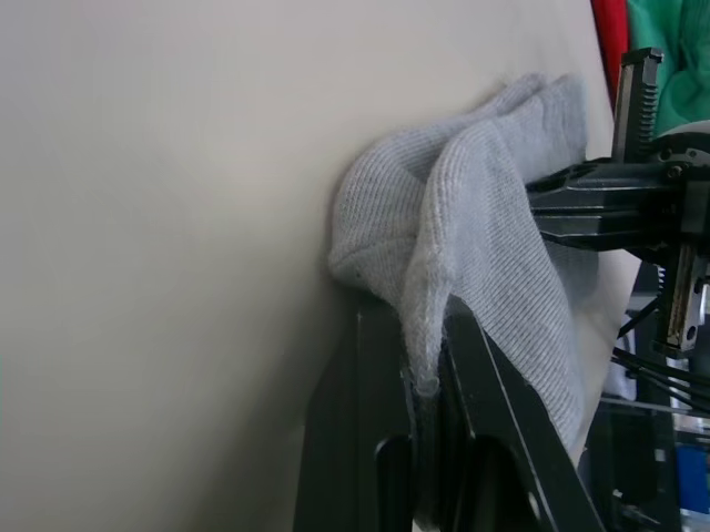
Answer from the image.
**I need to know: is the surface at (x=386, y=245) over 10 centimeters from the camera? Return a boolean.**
false

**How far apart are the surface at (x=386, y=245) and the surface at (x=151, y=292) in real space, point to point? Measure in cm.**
about 4.1 centimeters

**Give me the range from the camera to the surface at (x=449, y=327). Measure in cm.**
about 7.1 centimeters

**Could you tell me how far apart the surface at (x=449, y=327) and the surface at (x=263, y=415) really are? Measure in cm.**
about 3.6 centimeters

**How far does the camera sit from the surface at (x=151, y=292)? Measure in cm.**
about 6.5 centimeters

